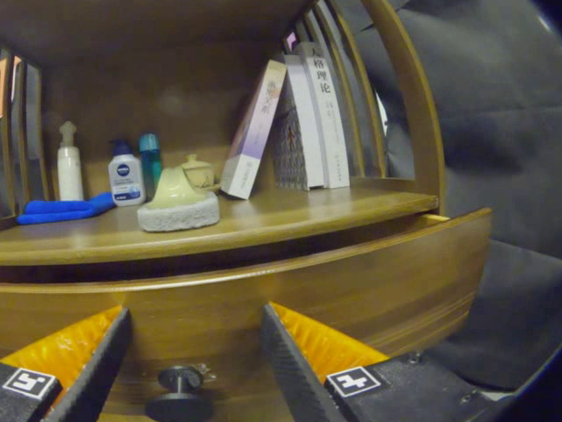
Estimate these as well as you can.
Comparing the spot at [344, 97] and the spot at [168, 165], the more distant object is the spot at [168, 165].
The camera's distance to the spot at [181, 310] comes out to one hundred thirty-seven millimetres.
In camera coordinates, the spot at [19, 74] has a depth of two hundred seventy-three millimetres.
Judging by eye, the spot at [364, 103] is three hundred thirty-eight millimetres from the camera.
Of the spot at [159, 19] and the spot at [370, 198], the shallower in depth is the spot at [370, 198].
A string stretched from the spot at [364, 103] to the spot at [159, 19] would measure three hundred sixty-four millimetres.
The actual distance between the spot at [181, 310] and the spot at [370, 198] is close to two hundred twenty-five millimetres.
